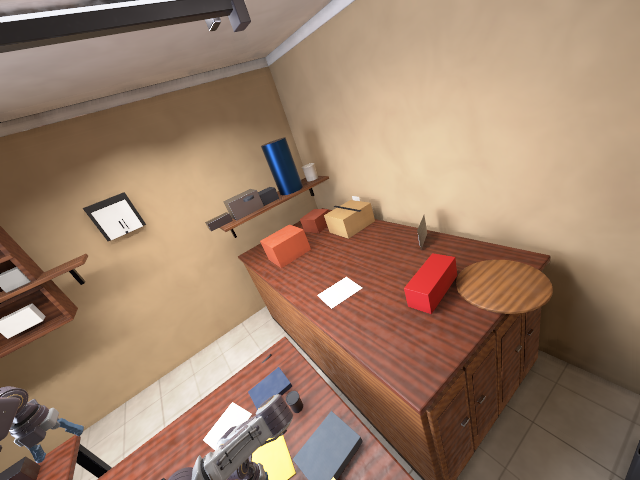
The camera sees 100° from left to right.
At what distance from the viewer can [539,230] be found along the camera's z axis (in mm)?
1622

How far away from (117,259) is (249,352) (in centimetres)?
161.8

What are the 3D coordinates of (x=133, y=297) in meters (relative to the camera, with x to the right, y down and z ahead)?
(-1.892, 0.583, 2.733)

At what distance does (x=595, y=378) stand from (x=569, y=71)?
1.899 m

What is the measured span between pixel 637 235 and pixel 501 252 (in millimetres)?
568

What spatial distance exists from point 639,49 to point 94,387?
445.6 cm

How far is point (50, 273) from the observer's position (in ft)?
6.546

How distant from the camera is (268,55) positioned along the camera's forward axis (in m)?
2.873

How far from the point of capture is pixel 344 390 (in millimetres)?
2102

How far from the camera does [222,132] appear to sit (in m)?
2.866

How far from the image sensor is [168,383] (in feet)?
9.661

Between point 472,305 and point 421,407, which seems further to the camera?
point 472,305

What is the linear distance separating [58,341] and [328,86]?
3.387 metres

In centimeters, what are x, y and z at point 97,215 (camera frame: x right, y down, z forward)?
(-196.6, -21.6, 238.1)

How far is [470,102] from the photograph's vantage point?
5.161 ft

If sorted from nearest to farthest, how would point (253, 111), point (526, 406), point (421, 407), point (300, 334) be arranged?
point (421, 407)
point (526, 406)
point (300, 334)
point (253, 111)

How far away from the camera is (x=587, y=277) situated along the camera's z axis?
60.81 inches

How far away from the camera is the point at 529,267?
150.7 cm

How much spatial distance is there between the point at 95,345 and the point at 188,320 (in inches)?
32.77

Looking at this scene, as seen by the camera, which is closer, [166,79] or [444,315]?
[444,315]

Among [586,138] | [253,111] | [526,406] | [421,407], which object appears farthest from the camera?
[253,111]

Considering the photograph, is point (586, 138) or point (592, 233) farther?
point (592, 233)

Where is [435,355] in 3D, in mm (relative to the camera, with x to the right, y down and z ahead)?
(536, 536, 1251)
